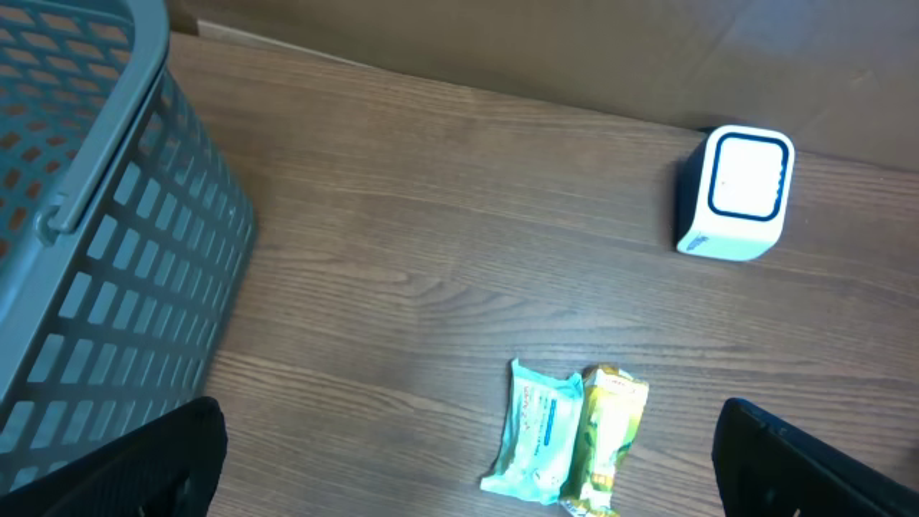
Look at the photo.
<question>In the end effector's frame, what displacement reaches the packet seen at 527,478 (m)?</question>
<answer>0.061 m to the right / 0.298 m down / 0.226 m forward</answer>
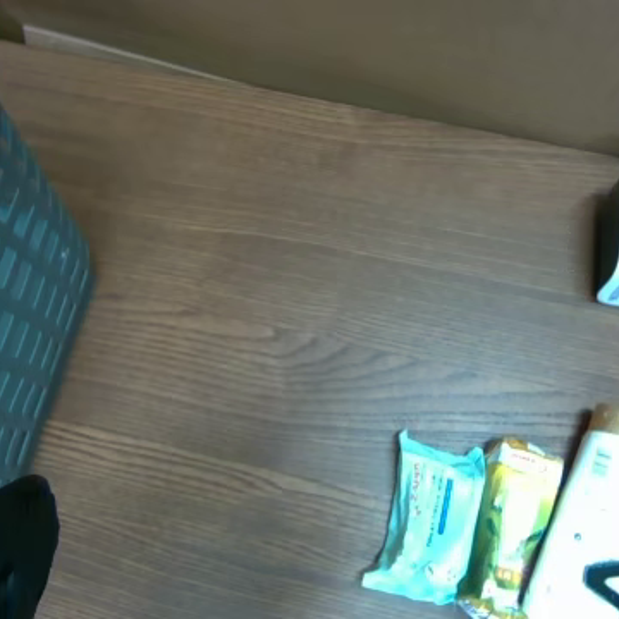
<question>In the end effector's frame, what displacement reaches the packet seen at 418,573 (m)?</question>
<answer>0.062 m to the right / 0.299 m down / 0.226 m forward</answer>
